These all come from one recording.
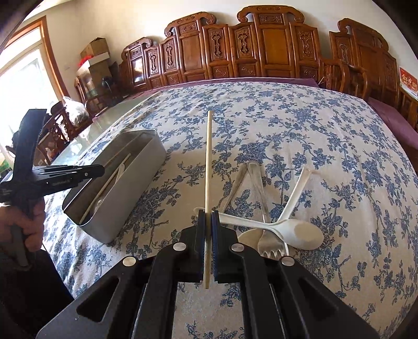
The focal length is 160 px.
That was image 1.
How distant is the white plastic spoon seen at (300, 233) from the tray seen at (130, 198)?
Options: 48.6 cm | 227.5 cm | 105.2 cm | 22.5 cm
22.5 cm
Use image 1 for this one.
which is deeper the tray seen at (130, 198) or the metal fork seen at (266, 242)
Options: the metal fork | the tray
the tray
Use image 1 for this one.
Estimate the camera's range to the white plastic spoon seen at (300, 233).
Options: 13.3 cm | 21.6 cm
13.3 cm
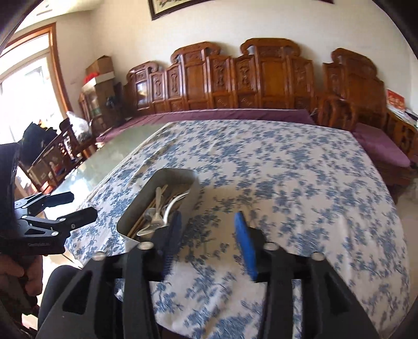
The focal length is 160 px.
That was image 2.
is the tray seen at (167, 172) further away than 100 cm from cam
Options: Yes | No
No
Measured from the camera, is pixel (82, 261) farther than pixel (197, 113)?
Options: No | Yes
No
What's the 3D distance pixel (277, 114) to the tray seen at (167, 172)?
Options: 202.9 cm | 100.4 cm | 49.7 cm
100.4 cm
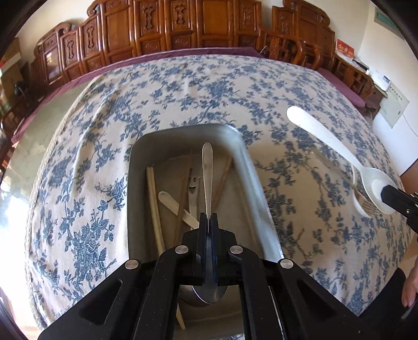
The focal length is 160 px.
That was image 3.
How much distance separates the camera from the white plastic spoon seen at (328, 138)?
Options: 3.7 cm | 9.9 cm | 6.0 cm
9.9 cm
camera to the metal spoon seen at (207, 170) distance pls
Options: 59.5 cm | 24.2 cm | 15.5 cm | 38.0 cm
15.5 cm
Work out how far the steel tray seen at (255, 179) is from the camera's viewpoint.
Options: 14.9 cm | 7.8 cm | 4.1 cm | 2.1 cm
14.9 cm
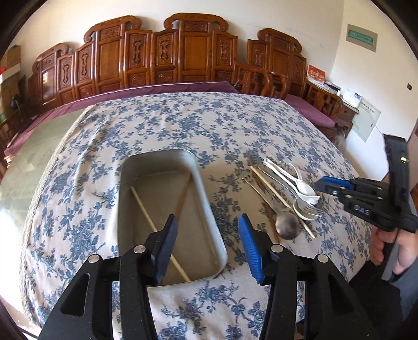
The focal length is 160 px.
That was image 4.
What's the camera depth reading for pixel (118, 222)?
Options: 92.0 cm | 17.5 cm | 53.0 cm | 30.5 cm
17.5 cm
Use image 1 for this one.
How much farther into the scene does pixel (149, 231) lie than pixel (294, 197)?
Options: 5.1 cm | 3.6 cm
3.6 cm
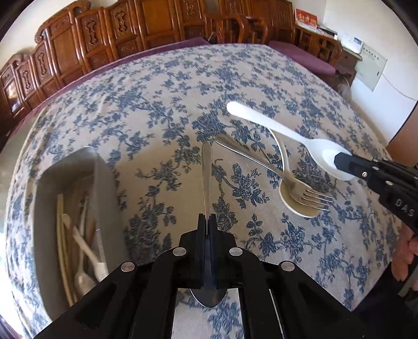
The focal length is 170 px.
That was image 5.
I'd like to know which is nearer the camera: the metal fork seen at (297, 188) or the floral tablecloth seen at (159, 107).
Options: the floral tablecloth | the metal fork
the metal fork
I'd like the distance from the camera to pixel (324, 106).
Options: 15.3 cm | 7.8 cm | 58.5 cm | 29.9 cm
29.9 cm
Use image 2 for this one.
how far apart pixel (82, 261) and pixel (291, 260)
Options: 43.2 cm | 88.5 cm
43.2 cm
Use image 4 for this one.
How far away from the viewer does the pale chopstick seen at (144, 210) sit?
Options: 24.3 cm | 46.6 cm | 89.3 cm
24.3 cm
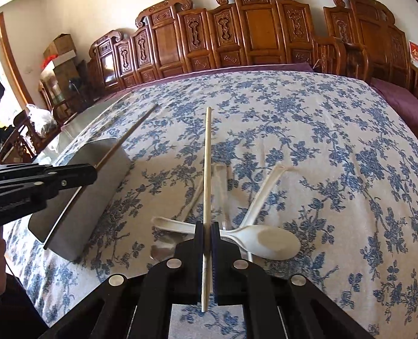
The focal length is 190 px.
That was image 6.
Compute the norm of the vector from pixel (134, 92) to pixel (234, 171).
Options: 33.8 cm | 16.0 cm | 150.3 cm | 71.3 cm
71.3 cm
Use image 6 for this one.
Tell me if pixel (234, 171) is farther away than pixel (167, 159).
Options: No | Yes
No
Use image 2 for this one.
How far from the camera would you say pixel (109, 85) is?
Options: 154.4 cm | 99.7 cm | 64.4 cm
154.4 cm
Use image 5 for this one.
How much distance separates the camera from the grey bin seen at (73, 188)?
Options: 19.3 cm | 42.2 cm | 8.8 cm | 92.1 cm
19.3 cm
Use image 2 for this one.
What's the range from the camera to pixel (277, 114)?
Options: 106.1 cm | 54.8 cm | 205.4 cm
106.1 cm
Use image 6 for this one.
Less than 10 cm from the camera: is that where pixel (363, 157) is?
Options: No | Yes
No
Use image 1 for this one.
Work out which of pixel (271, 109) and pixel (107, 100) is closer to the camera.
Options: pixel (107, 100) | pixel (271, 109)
pixel (271, 109)
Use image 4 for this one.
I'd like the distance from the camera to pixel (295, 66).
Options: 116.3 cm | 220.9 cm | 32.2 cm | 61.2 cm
116.3 cm
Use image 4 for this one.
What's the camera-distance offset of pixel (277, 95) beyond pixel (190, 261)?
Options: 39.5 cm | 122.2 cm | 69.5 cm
69.5 cm
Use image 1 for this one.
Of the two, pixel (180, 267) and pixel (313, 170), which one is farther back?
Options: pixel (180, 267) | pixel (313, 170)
pixel (313, 170)
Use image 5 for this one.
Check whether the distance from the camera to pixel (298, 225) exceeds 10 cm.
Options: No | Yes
Yes
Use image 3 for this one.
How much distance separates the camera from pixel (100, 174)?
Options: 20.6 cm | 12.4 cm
20.6 cm
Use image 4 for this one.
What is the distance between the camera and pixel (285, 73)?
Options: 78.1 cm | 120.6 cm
120.6 cm
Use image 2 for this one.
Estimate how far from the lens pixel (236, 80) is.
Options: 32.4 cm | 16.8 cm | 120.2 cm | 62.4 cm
120.2 cm
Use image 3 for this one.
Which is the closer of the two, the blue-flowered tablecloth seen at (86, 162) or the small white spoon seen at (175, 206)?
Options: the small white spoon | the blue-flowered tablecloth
the small white spoon
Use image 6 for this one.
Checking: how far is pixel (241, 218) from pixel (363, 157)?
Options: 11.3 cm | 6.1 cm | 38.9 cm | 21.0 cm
21.0 cm
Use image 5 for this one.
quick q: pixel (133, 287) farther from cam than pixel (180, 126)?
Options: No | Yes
No
